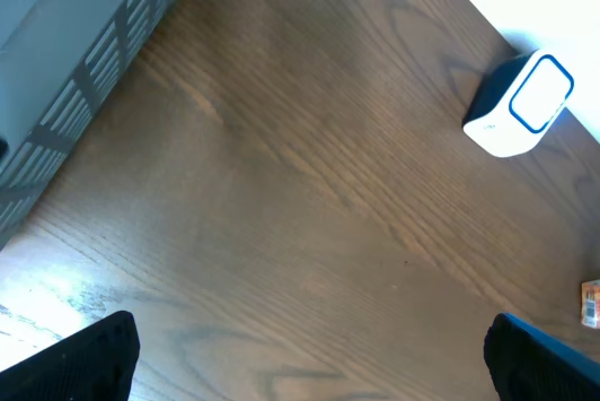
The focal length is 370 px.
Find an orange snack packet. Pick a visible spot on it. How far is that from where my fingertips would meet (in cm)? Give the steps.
Where the fingertips would meet: pixel (306, 333), depth ~ 9.5 cm
Orange snack packet: pixel (598, 314), depth ~ 61.3 cm
Forward = object depth - fingertip depth = 61.3 - 9.5 = 51.8 cm
Right of the fingertips ~ 48.9 cm
Down from the fingertips ~ 15.3 cm
Straight-line distance = sqrt(forward**2 + right**2 + down**2) = sqrt(51.8**2 + 48.9**2 + 15.3**2) = 72.9 cm
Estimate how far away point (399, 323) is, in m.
0.49
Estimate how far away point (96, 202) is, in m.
0.35
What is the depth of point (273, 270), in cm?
41.9
